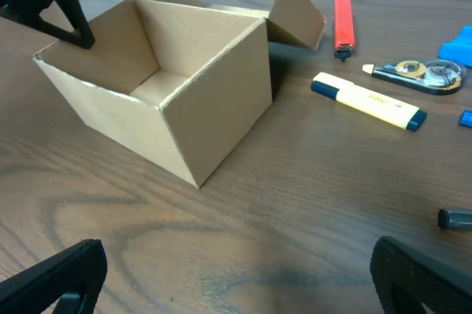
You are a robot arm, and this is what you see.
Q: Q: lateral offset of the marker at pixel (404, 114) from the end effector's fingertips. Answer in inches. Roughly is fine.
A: That's 6 in right.
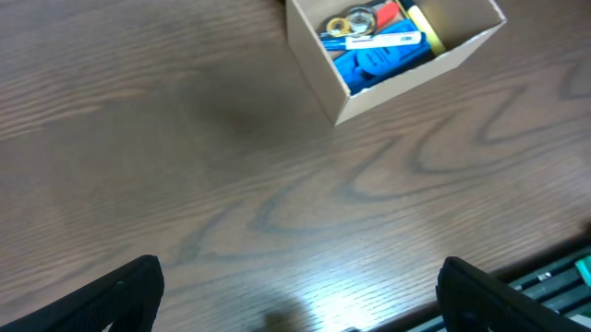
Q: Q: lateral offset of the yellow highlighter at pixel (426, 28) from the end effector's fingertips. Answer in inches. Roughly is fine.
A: That's 7 in right.
